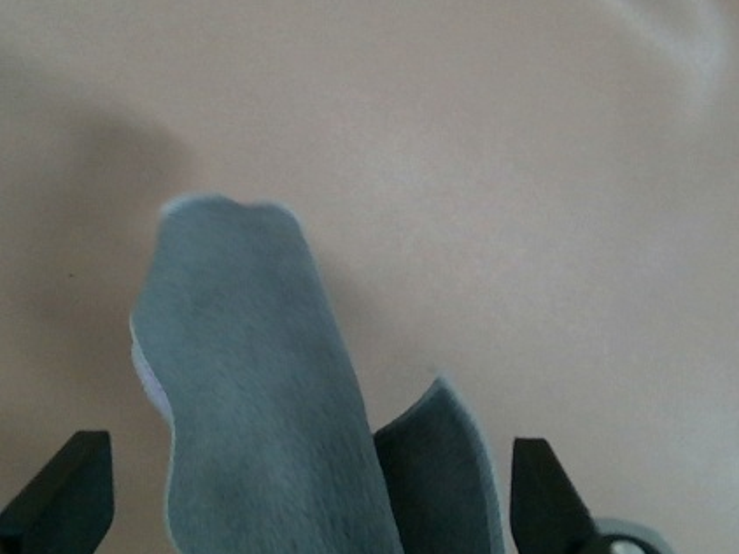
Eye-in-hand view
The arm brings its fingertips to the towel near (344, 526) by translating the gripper 8 mm to the right, 11 mm down and 4 mm back.
